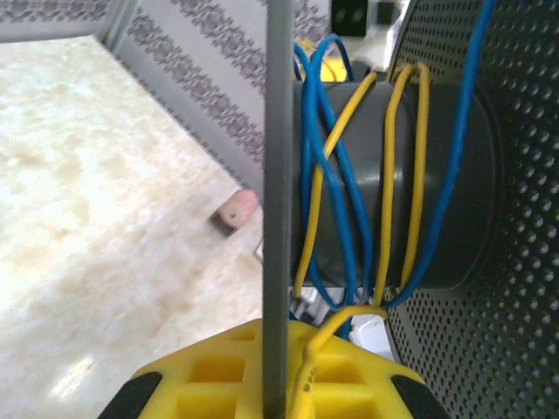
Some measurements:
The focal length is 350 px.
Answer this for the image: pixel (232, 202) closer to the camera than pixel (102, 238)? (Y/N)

N

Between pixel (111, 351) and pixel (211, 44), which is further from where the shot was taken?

Pixel (211, 44)

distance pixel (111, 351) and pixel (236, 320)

Roughly 21.4 cm

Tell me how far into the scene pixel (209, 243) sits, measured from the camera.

Roughly 66.0 cm

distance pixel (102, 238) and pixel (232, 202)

Roughly 23.2 cm

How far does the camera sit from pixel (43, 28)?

Roughly 65.3 cm

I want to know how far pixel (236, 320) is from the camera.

Roughly 60.4 cm

